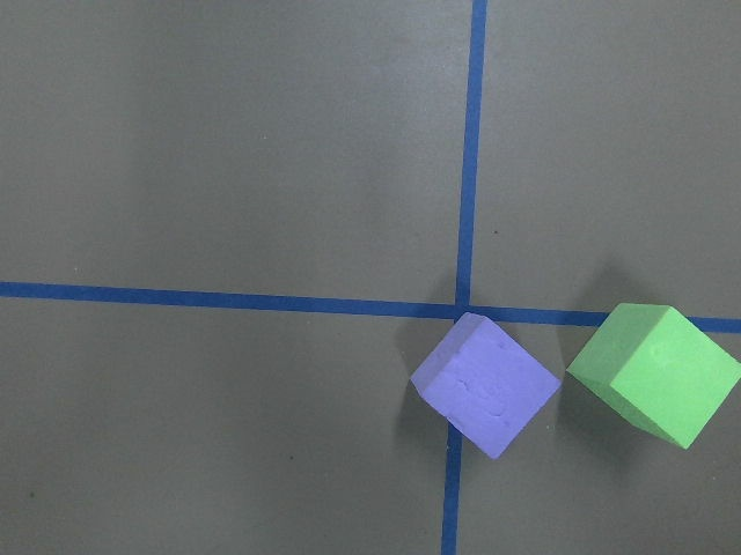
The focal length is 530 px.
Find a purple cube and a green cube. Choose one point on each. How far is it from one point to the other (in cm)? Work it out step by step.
Purple cube: pixel (479, 378), depth: about 30.8 cm
Green cube: pixel (650, 363), depth: about 31.0 cm
Offset in the image plane: about 10.0 cm
Depth offset = 31.0 - 30.8 = 0.2 cm
Distance = sqrt(offset in the image plane^2 + depth offset^2) = sqrt(10.0^2 + 0.2^2) = 10.0 cm
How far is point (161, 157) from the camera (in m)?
0.361
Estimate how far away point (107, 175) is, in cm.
35.9
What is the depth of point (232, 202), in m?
0.362
